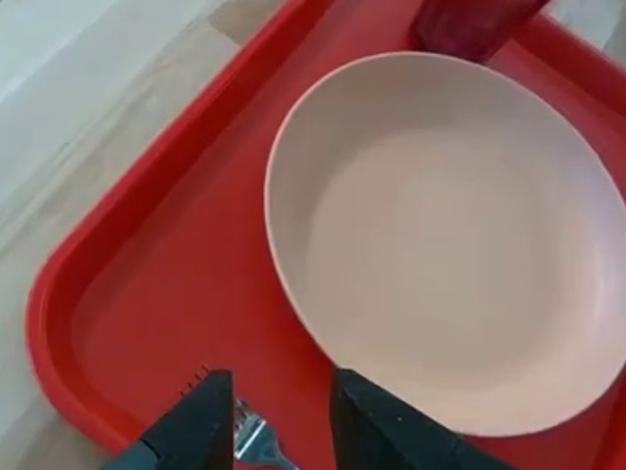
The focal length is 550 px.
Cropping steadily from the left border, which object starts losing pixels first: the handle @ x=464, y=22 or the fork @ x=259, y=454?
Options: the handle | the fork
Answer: the fork
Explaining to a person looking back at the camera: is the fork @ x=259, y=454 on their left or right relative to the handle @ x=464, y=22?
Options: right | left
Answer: right
